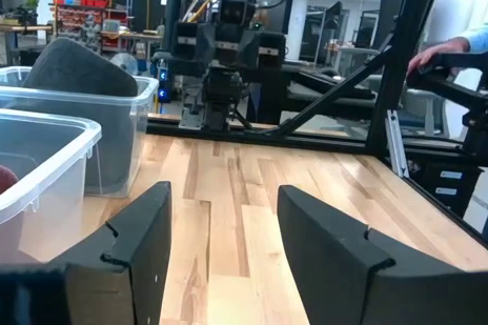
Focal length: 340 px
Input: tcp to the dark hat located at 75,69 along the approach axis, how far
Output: 38.6 cm
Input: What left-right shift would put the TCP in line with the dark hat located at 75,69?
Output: left by 18.5 cm
